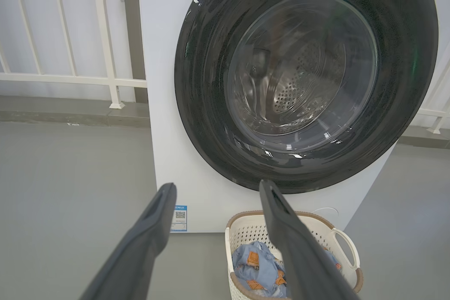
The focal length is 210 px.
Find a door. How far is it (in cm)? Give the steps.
Pixel: (207, 129)
Edge pixels: (176, 96), (424, 96)
Span in pixels = 424 - 176 = 248 px
Real span ≈ 46.6 cm
Distance from the camera = focal length · real span / span in pixels = 210 · 46.6 / 248 = 39.5 cm
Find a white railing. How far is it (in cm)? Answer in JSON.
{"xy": [109, 55], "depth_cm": 105.2}
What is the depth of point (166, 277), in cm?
51.2
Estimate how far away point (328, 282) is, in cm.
6.2
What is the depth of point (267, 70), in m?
0.432
